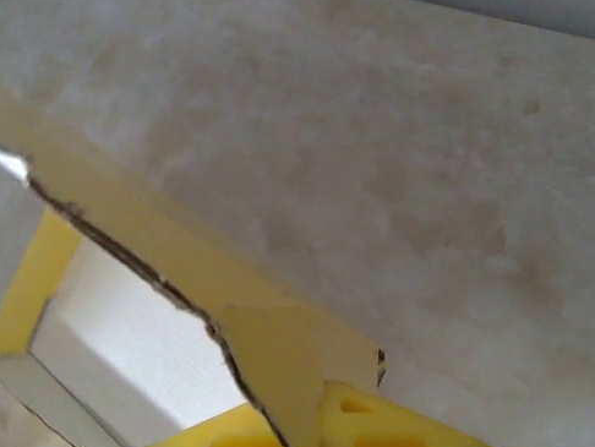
In terms of distance to the camera, which is greater: the point at (x=585, y=233) or the point at (x=34, y=87)? Reply in plain English.
Farther: the point at (x=34, y=87)

If I drew a straight line from the point at (x=416, y=105) to the point at (x=475, y=169), how long would it be? Reply in plain English.
It comes to 6.9 cm.

How far off is the point at (x=550, y=110) from whoever took this picture? Reply in plain English.
About 34.7 cm.

Can you tell how far the point at (x=416, y=105) is from the camera? Reply in plain English.
The depth is 36.3 cm.

how far is the point at (x=34, y=87) from the point at (x=550, y=110) in real life
Reply in plain English.
It comes to 42.1 cm.

From the camera, how far is the point at (x=475, y=169)? Reply in plain English.
Looks like 33.2 cm.

